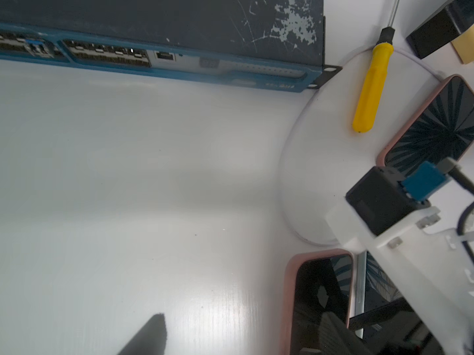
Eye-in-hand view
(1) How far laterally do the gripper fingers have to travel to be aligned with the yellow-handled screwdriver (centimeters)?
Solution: Probably 14.5 centimetres to the right.
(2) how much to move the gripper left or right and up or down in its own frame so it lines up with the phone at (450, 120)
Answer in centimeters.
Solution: The gripper should go 24.3 centimetres to the right and 4.6 centimetres up.
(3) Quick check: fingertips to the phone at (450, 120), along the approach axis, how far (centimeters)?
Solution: That'd be 20.5 centimetres.
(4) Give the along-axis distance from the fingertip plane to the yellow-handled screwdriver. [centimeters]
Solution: Approximately 20.3 centimetres.
